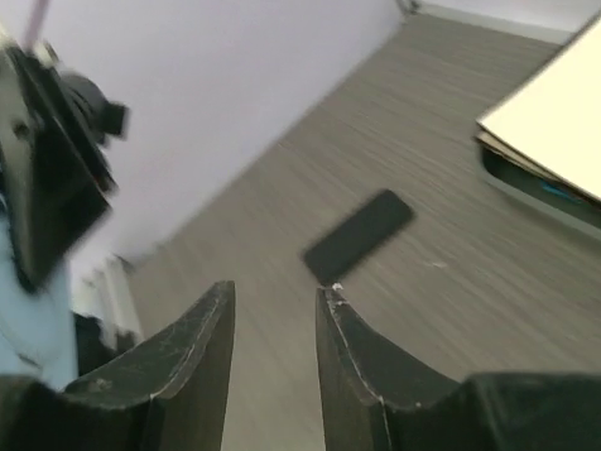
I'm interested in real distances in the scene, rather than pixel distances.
Question: Give me the direct distance from the spot at (366,147) to the spot at (600,32).
Answer: Approximately 315 millimeters.

Question: Say the depth of the spot at (366,147).
Answer: 736 millimeters, roughly.

Question: depth of the spot at (285,212)
Answer: 741 millimeters or so.

Question: Depth-wise, which is further back, the spot at (394,306) or the spot at (251,230)?
Answer: It's the spot at (251,230).

